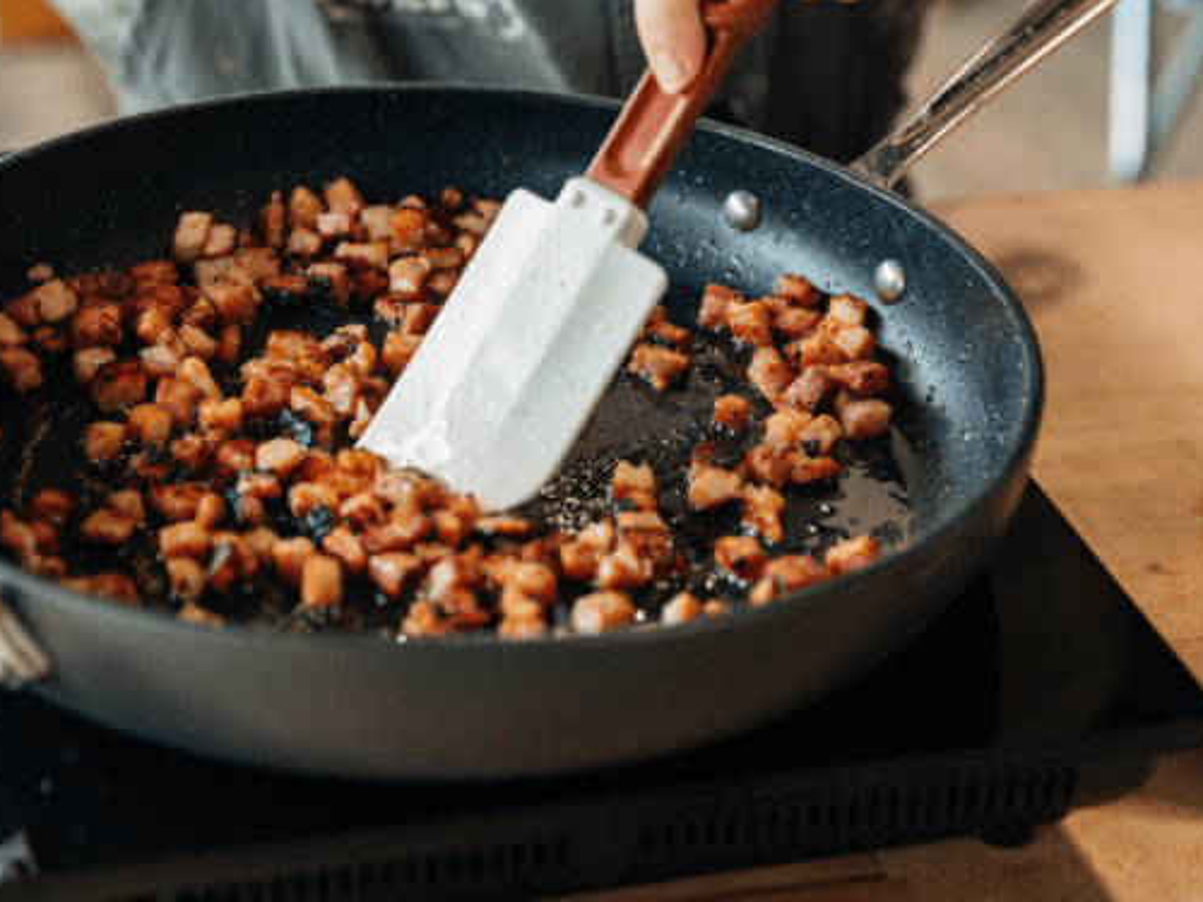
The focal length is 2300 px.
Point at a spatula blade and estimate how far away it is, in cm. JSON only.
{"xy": [523, 345], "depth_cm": 62.6}
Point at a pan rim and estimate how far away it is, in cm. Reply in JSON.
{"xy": [378, 641], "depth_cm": 47.9}
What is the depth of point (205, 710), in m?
0.501
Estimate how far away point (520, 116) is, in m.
0.773
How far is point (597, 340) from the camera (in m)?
0.624
